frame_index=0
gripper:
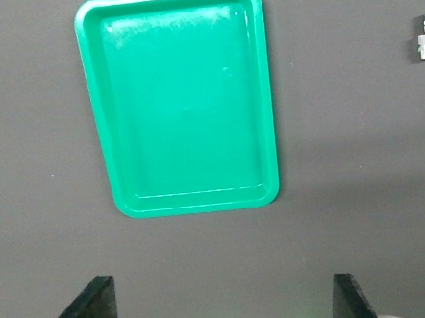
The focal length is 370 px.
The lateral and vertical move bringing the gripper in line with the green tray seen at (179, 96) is 9.7 centimeters left and 12.1 centimeters up.
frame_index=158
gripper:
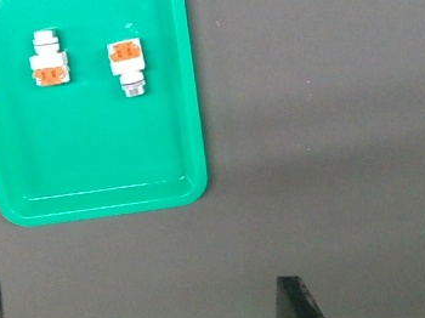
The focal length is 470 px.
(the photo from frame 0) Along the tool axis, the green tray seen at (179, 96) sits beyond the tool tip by 41.9 centimeters.
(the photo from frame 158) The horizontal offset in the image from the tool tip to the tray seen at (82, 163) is 10.2 centimeters left.
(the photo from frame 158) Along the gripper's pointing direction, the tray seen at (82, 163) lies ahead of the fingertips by 43.5 centimeters.
